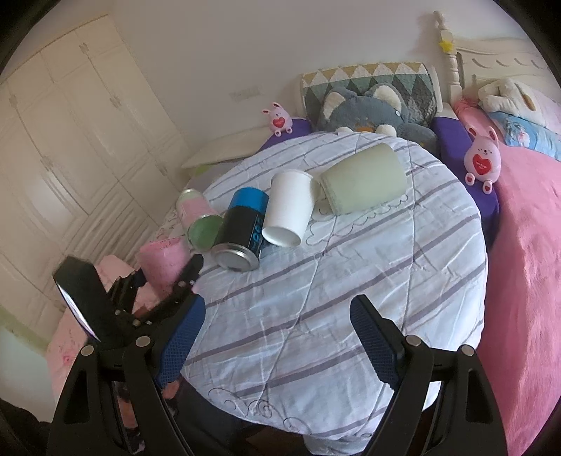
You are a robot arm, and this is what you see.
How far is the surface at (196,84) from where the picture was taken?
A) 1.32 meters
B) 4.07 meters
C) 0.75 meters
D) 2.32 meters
A
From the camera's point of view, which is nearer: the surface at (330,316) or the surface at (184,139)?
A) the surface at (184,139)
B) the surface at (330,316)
B
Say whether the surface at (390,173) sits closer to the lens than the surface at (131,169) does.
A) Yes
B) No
A
